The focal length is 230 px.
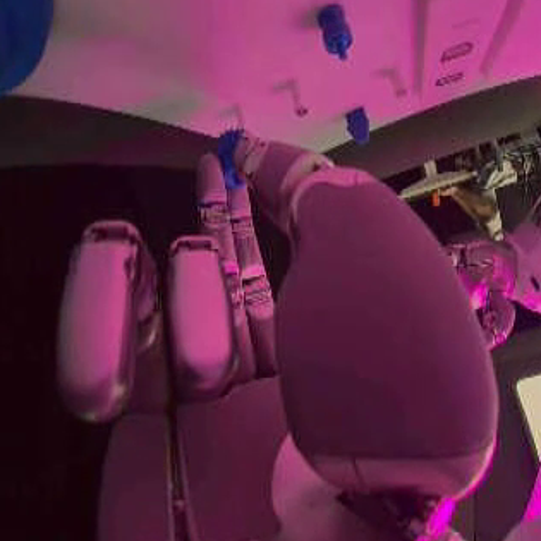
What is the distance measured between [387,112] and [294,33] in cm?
15.1

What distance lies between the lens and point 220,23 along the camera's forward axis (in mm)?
76

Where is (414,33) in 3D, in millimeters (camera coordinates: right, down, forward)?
(84, -112, 89)

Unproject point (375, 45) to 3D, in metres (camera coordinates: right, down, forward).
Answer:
(0.061, -0.107, 0.101)

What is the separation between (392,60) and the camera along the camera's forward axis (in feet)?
0.378

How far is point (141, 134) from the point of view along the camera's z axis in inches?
5.87

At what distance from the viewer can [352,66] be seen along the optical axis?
120 mm

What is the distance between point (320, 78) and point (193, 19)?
9.0 cm

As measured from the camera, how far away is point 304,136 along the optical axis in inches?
8.48

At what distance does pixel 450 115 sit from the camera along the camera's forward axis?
210mm

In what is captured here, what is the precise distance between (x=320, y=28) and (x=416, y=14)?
0.057 meters

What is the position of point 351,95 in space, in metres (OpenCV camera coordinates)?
(0.063, -0.111, 0.154)

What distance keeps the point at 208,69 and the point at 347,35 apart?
0.238 feet

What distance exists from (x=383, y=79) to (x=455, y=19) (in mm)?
71

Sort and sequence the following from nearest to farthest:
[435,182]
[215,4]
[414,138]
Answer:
[215,4] < [414,138] < [435,182]

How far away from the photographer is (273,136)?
0.658 ft

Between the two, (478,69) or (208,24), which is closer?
(208,24)

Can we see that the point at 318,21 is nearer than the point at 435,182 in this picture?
Yes

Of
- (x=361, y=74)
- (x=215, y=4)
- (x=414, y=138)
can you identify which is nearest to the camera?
(x=215, y=4)

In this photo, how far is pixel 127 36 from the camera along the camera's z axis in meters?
0.066

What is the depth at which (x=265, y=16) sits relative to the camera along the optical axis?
0.077 m

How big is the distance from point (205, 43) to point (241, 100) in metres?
0.053

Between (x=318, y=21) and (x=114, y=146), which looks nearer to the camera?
(x=318, y=21)
